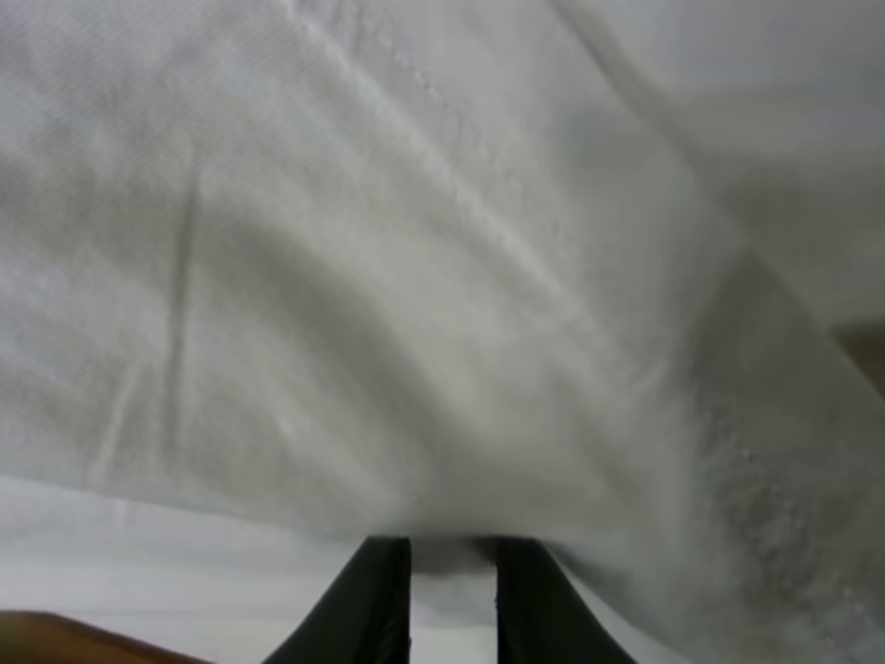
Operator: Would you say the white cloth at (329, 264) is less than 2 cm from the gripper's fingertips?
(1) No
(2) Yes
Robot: 1
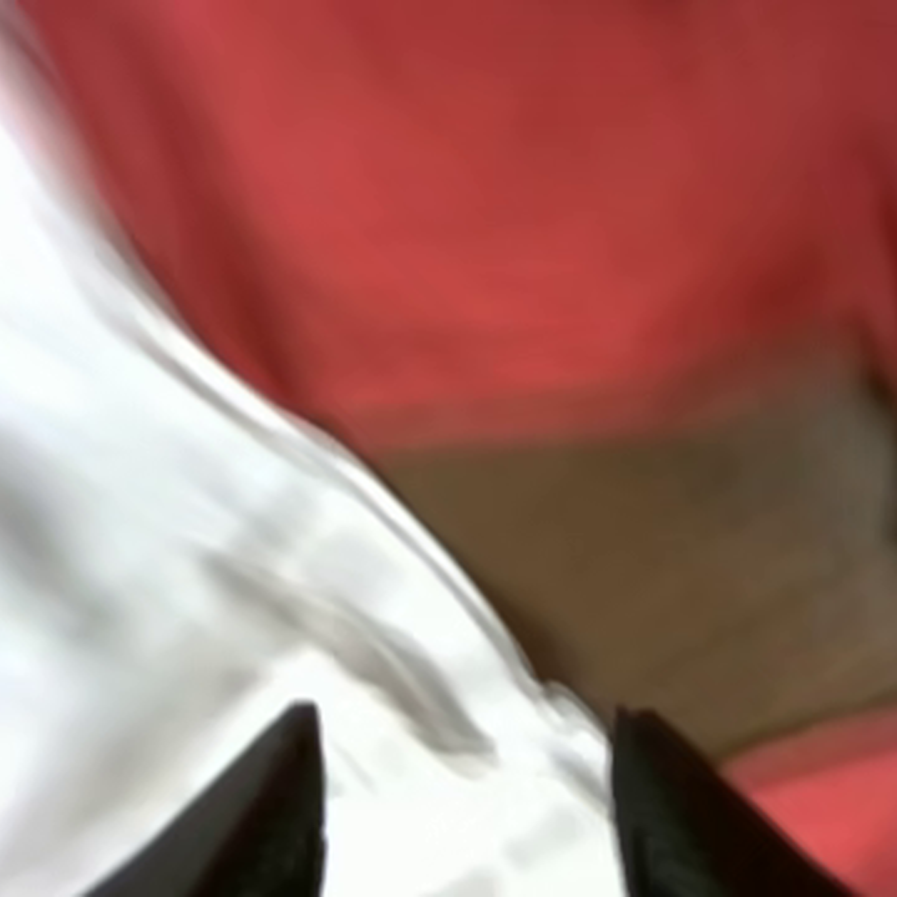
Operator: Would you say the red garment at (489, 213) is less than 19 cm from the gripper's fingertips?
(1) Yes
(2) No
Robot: 1
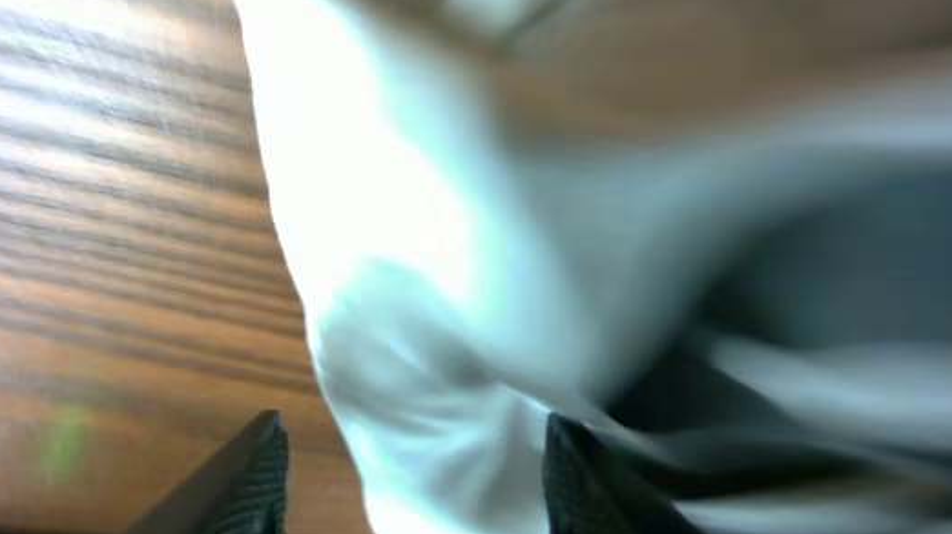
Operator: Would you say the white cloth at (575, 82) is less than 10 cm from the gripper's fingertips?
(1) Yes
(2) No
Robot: 1
